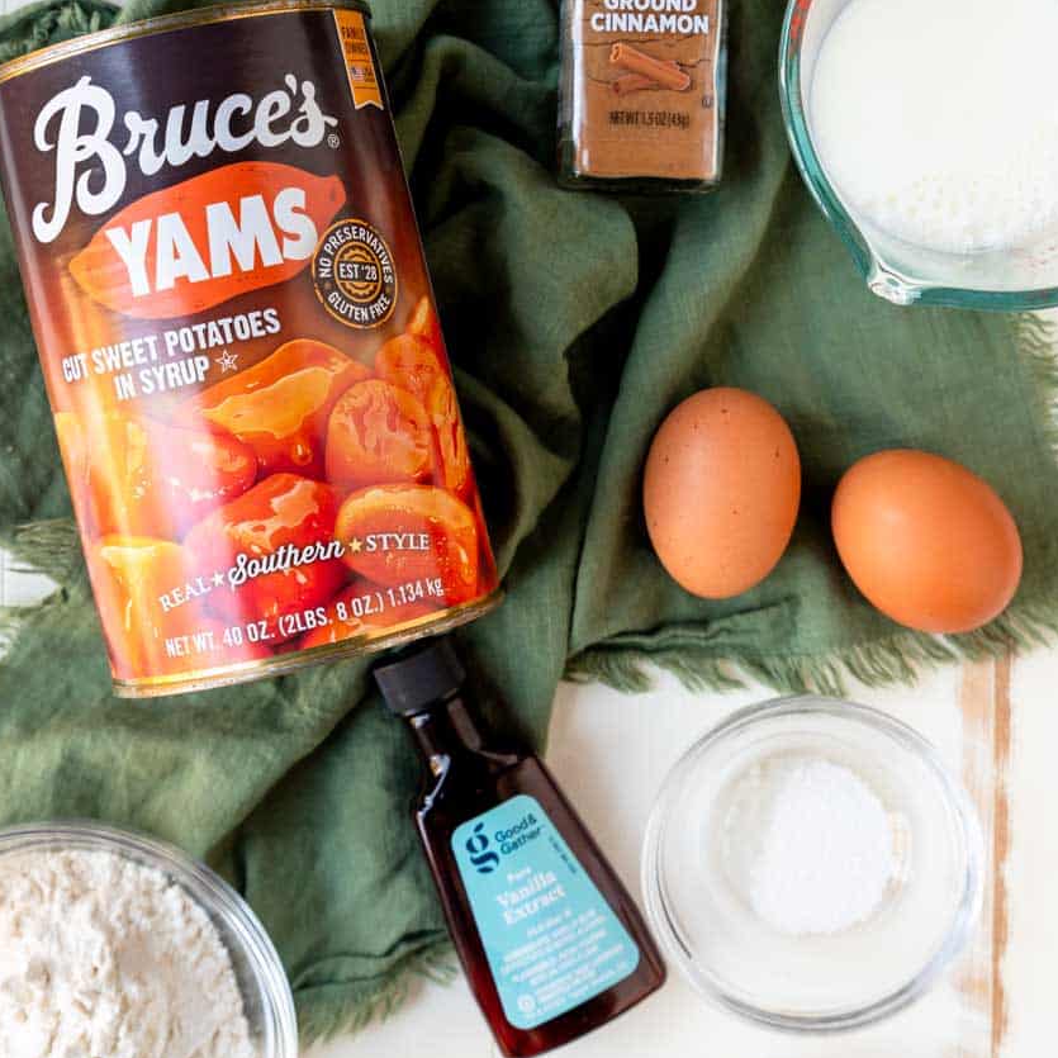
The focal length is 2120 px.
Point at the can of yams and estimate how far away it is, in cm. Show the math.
Location: (240, 338)
Opposite edges: (165, 23), (308, 653)
Apparent size = sqrt((308 - 165)**2 + (653 - 23)**2) = 646 px
Real size ~ 14.8 cm
Distance from the camera = focal length * real size / apparent size = 2120 * 14.8 / 646 = 48.6 cm
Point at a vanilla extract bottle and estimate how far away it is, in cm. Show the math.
Location: (517, 872)
Opposite edges: (408, 648), (591, 1032)
Apparent size = sqrt((591 - 408)**2 + (1032 - 648)**2) = 425 px
Real size ~ 11.2 cm
Distance from the camera = focal length * real size / apparent size = 2120 * 11.2 / 425 = 55.9 cm
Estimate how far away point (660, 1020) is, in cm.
58.6
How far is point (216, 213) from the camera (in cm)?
47.8
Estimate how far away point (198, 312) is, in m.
0.48
